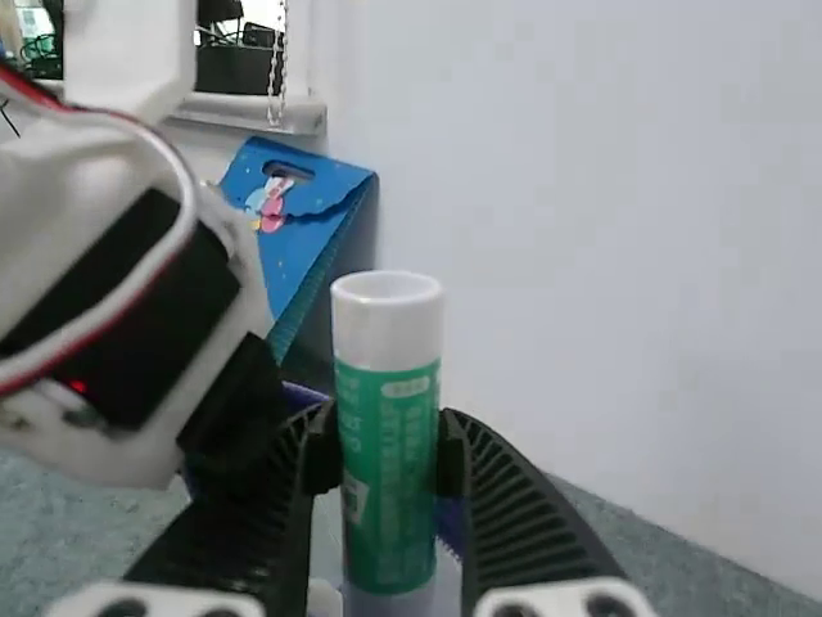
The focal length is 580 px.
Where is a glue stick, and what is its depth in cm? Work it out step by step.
Position in the image: (387, 501)
Edge pixels: (342, 444), (437, 441)
Span in pixels = sqrt((437 - 342)^2 + (444 - 441)^2) = 95 px
Actual span ≈ 1.8 cm
Distance from the camera = focal length * actual span / span in pixels = 580 * 1.8 / 95 = 11.0 cm
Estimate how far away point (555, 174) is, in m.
0.422
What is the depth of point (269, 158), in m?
0.595
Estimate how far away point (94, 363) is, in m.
0.088
